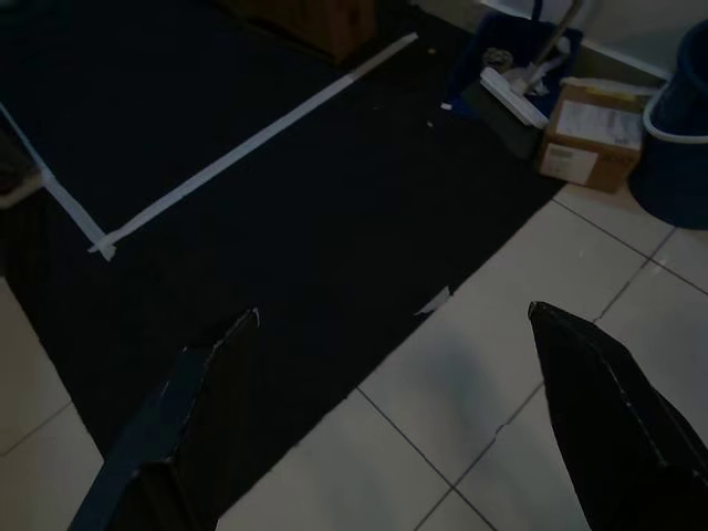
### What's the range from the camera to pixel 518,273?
roughly 86.0 centimeters

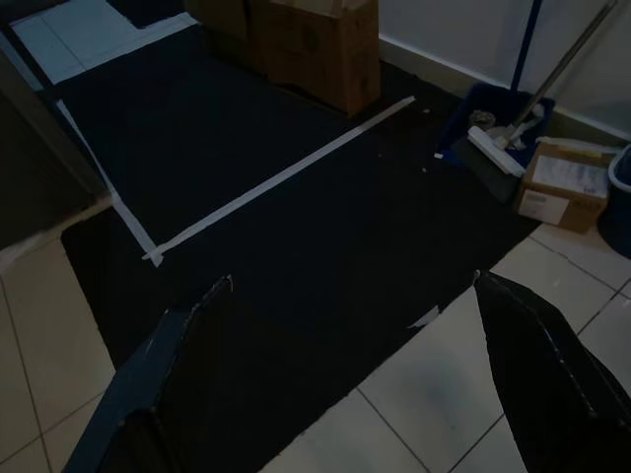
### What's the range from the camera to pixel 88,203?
roughly 124.8 centimeters

